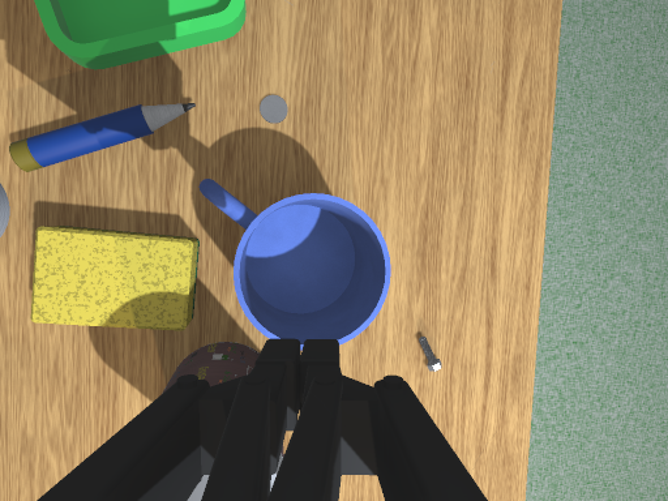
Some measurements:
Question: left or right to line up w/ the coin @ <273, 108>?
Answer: Should be left.

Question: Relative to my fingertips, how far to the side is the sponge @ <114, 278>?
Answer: Roughly 12.1cm to the left for the sponge @ <114, 278>.

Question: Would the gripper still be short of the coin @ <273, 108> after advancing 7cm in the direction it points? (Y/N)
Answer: Y

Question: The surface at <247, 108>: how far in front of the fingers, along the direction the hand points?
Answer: About 16.9cm along the axis.

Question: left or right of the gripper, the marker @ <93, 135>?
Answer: I'm going with left.

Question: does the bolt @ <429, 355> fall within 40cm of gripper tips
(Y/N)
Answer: Y

